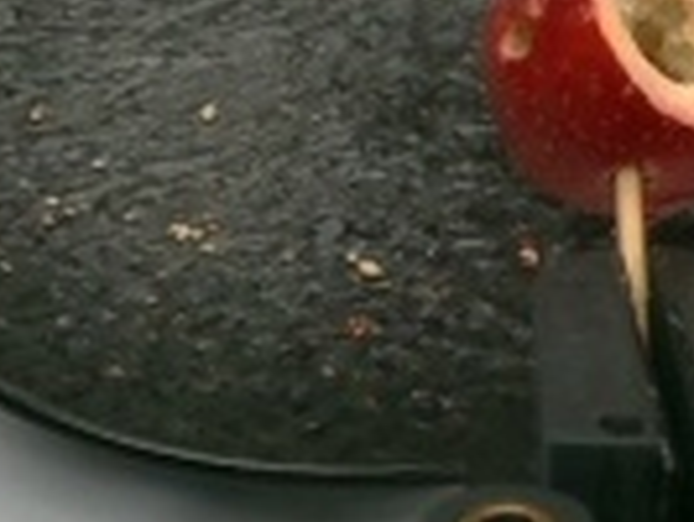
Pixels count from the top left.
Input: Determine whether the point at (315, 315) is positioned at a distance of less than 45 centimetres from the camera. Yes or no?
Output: yes
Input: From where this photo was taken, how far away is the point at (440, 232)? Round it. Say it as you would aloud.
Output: twenty-three centimetres
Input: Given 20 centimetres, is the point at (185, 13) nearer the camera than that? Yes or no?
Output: no
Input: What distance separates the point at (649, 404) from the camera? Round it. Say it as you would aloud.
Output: eight centimetres
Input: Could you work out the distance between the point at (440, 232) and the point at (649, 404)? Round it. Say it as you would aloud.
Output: fifteen centimetres
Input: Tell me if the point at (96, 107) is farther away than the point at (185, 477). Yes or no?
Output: yes
